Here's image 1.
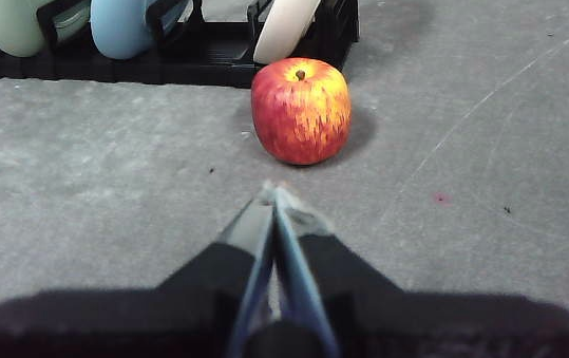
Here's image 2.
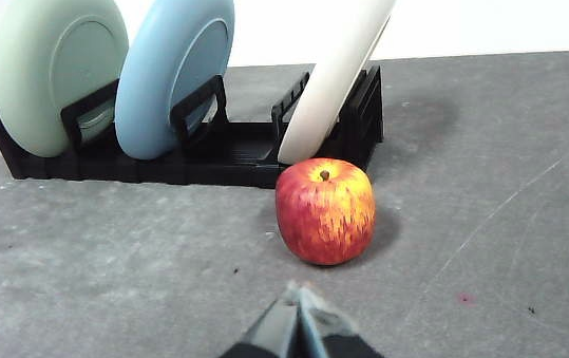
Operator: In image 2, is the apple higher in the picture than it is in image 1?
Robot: no
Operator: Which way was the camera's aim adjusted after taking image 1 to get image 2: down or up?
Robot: up
